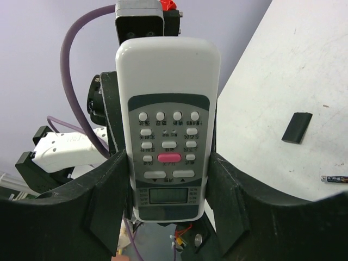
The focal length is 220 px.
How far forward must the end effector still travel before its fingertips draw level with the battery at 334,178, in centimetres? approx. 6 centimetres
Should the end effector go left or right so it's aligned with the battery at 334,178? right
